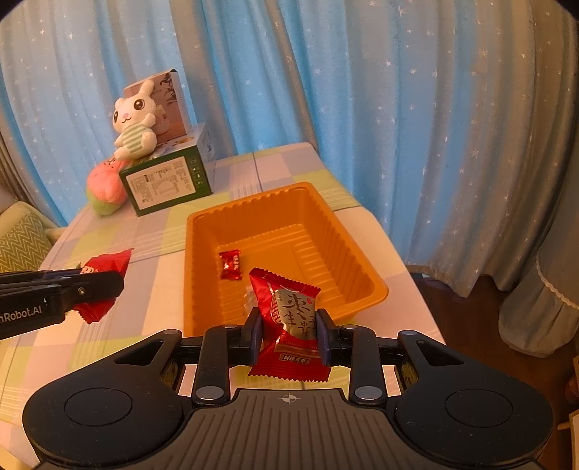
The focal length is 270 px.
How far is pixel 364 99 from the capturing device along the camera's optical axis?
0.71 metres

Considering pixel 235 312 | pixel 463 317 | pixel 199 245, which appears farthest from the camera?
pixel 463 317

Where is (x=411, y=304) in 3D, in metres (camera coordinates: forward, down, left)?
(0.315, 0.069, -0.156)

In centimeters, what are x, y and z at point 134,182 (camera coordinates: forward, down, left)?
(54.3, -15.7, 35.5)

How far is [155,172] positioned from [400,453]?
634 mm

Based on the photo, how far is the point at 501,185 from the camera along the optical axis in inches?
28.36

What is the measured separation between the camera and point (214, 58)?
63.1cm

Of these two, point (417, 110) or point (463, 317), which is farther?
point (463, 317)

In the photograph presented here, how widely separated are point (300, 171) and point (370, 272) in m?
0.41

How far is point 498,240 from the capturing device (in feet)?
2.93

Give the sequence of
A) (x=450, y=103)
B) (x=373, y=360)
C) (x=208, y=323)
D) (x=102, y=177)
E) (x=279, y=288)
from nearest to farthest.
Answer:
(x=373, y=360) → (x=279, y=288) → (x=208, y=323) → (x=102, y=177) → (x=450, y=103)

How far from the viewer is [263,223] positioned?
0.46 meters

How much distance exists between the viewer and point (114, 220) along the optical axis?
23.97 inches

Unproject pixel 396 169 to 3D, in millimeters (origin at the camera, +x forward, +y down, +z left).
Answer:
(831, -270, -362)

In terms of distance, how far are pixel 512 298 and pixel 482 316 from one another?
17.7 centimetres

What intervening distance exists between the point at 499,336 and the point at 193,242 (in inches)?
51.55

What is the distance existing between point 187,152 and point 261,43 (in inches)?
17.35

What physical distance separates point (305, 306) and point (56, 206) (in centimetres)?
167.2

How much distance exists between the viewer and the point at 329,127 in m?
0.80

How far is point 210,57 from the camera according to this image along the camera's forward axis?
24.18 inches

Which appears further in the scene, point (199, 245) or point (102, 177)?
point (102, 177)

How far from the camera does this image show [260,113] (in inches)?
32.19

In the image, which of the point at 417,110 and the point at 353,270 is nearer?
the point at 353,270
